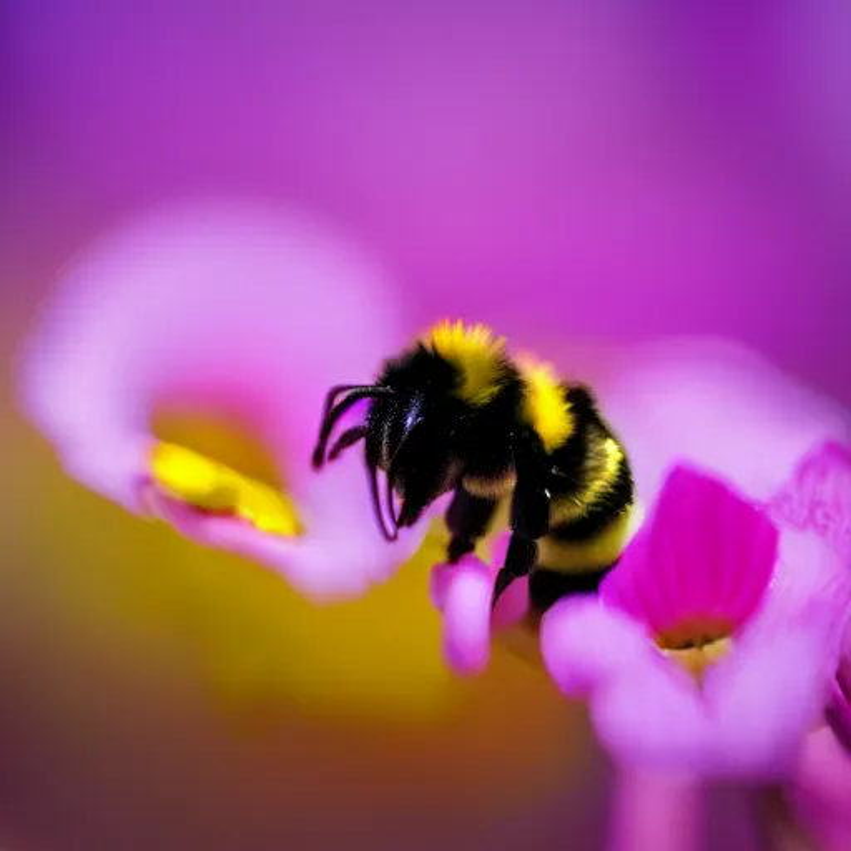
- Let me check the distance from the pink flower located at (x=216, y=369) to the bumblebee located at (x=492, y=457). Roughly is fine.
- 0.04 meters
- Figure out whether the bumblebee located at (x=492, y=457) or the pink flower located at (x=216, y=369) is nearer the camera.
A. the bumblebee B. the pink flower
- A.
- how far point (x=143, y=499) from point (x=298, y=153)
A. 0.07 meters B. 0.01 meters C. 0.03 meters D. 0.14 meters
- C.
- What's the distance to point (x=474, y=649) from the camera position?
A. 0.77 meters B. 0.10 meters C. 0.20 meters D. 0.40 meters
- B.
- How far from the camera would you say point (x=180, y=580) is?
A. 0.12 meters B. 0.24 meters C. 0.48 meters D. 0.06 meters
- A.
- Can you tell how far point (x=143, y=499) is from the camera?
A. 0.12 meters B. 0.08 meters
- A.
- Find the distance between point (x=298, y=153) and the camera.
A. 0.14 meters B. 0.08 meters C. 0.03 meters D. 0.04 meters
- A.
